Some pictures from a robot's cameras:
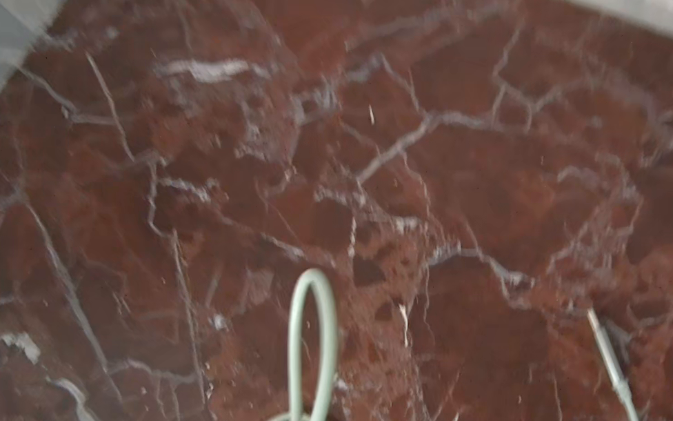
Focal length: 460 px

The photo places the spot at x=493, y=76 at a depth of 14.7 inches.
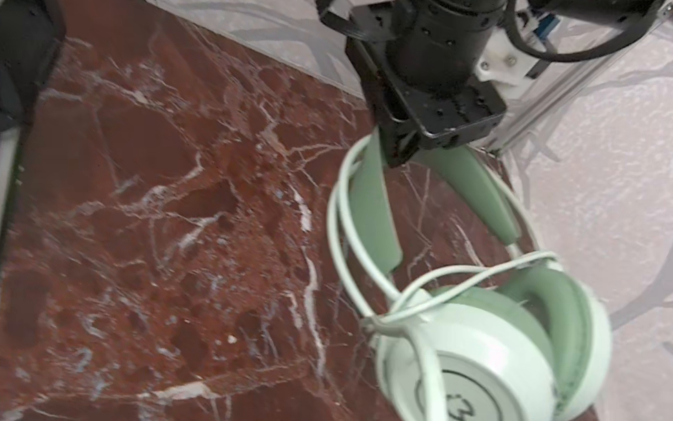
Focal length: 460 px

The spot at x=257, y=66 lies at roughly 23.8 inches from the camera.
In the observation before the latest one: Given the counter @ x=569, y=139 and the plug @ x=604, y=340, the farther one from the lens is the counter.
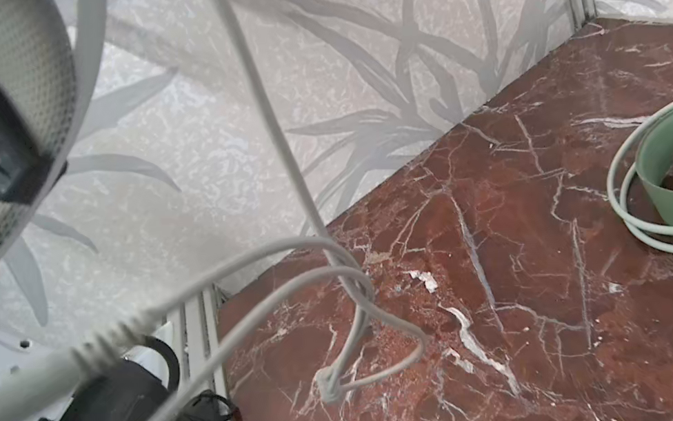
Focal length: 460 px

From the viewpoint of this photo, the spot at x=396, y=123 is 29.0 inches away.
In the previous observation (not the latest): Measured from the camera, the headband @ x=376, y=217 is 11.3 inches away.
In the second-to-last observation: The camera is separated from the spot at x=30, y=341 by 13.4 inches.
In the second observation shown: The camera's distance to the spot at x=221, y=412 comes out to 14.7 inches.
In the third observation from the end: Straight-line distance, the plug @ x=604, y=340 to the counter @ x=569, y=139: 5.6 inches.
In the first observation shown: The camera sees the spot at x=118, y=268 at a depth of 17.8 inches.
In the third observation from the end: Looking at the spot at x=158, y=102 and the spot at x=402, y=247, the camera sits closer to the spot at x=402, y=247.
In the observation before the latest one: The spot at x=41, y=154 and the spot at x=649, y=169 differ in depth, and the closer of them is the spot at x=41, y=154.
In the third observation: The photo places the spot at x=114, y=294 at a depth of 28.1 inches.
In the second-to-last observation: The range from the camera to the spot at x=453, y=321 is 9.5 inches.
